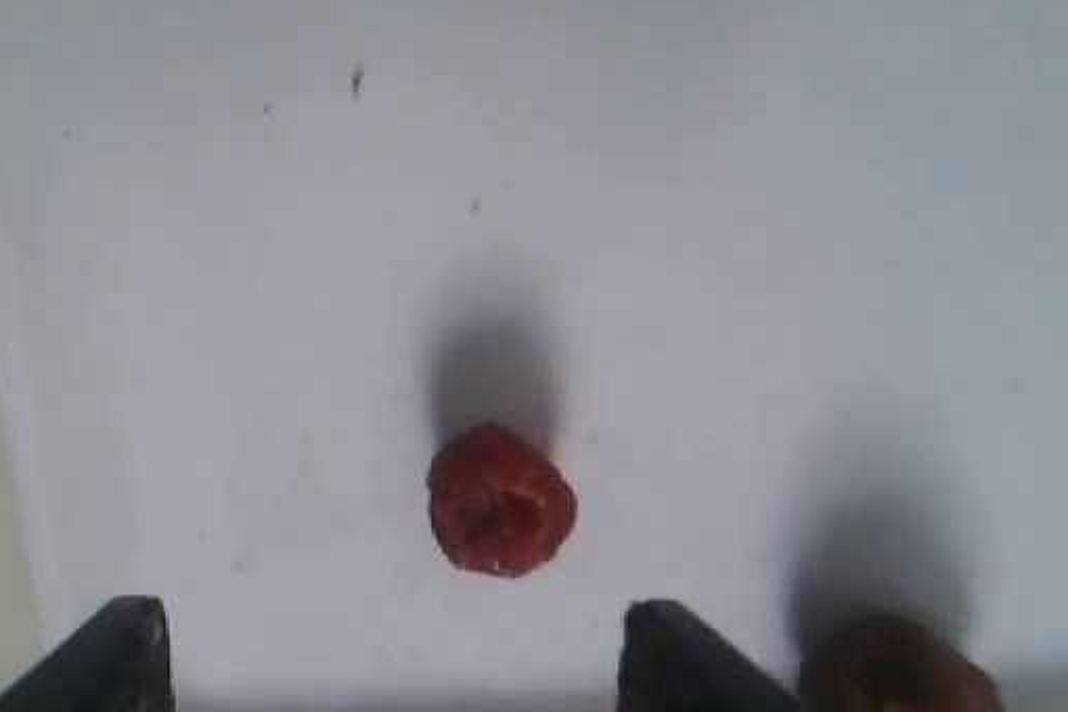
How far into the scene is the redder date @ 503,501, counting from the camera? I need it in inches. Estimated at 6.6 in.
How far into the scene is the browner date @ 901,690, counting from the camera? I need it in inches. Estimated at 6.5 in.
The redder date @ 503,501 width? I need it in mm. That'd be about 25 mm.
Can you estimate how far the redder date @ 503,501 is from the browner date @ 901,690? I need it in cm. About 6.9 cm apart.
